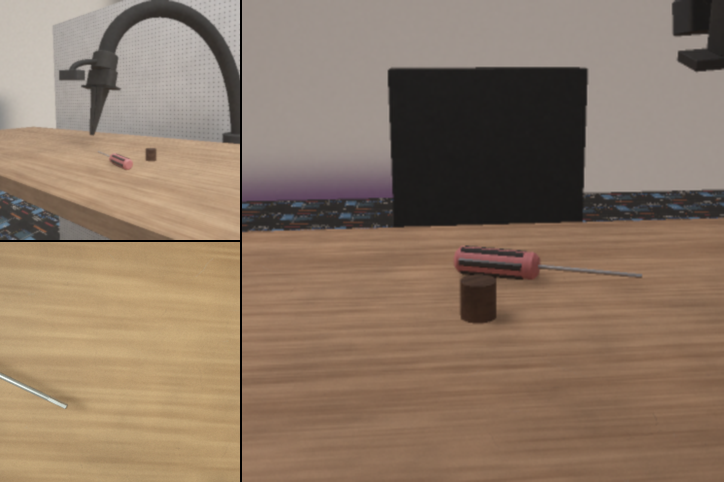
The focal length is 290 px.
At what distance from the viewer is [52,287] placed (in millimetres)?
177

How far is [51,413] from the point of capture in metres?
0.18

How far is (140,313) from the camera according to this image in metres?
0.17

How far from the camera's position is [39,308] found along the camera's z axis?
0.18 metres

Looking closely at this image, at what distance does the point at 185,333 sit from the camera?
164 millimetres

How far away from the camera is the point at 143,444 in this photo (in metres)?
0.17

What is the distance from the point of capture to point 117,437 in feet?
0.56
